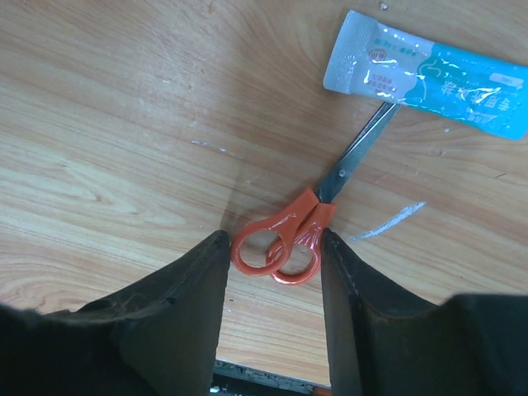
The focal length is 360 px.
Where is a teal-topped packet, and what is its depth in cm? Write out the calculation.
Pixel: (401, 69)
Edges: (435, 112), (454, 48)
Apparent span = sqrt((454 - 435)**2 + (112 - 48)**2) = 67 px
True span ~ 2.0 cm
Depth = focal length * true span / apparent span = 360 * 2.0 / 67 = 10.7 cm
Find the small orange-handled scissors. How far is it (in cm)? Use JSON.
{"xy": [299, 223], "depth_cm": 14.3}
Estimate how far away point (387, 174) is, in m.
0.136
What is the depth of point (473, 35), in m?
0.112
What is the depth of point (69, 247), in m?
0.154
